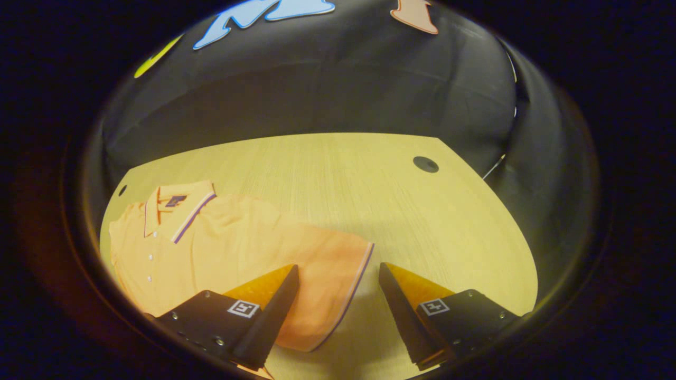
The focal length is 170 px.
[request] What's the z-distance of the spot at pixel 254,201 from the camera? A rough figure will do.
[reply] 20cm
[request] What's the z-distance of the spot at pixel 466,252 from the camera? A rough figure will do.
[reply] 14cm
[request] What's the z-distance of the spot at pixel 223,166 from the camera? A rough figure will do.
[reply] 26cm
